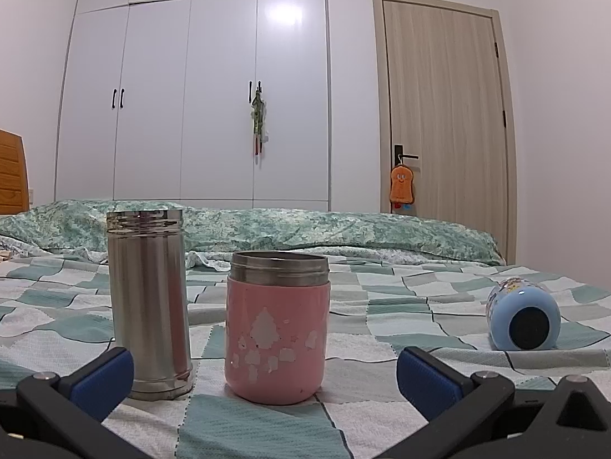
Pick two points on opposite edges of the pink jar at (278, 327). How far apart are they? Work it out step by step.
True size ≈ 7.9 cm
Opposite edges: (225, 325), (327, 330)
Apparent size = √((327 - 225)² + (330 - 325)²) = 102 px
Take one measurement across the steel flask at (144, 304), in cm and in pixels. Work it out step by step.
True size ≈ 6.1 cm
Opposite edges: (111, 307), (187, 302)
Apparent size = √((187 - 111)² + (307 - 302)²) = 76 px
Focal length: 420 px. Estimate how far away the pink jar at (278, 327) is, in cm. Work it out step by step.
Distance from the camera = focal length · true size / apparent size = 420 · 7.9 / 102 = 32.5 cm
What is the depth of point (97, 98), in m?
2.434
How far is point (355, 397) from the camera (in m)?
0.314
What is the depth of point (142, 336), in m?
0.305
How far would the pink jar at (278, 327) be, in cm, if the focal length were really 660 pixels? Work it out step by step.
Distance from the camera = focal length · true size / apparent size = 660 · 7.9 / 102 = 51.1 cm
